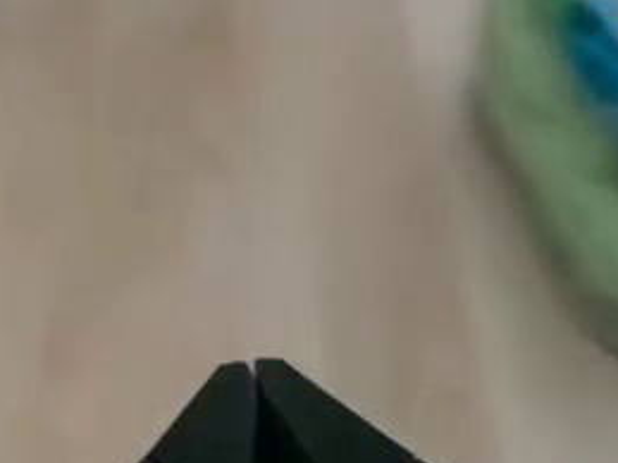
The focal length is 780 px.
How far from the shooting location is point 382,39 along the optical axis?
34.2 centimetres

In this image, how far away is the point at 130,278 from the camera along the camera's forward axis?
265 mm

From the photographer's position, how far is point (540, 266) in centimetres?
27.5

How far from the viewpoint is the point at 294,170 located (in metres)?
0.297

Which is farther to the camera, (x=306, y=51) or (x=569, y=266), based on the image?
(x=306, y=51)

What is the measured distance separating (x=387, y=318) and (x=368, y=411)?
3.4 centimetres

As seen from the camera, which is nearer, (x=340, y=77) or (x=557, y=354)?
(x=557, y=354)

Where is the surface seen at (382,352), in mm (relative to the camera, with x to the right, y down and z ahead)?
(22, 39, 253)

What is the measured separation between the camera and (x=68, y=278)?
26.4 cm

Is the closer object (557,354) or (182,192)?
(557,354)

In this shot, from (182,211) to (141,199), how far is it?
17 mm

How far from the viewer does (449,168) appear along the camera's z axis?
0.300 m

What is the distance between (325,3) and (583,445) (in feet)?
0.702

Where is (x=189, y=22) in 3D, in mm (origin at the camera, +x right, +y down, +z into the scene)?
(-54, -94, 346)

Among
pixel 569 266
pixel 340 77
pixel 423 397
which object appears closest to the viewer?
pixel 423 397

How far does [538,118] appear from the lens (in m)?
0.269

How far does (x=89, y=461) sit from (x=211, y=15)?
209 millimetres

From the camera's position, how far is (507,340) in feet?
0.846

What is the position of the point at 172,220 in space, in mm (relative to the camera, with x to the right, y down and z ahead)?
(-50, -4, 280)

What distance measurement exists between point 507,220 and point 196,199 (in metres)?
0.110

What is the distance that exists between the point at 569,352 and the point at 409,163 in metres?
0.088

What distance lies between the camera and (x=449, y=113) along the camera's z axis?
317 mm

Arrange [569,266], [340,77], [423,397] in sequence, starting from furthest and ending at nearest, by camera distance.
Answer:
1. [340,77]
2. [569,266]
3. [423,397]
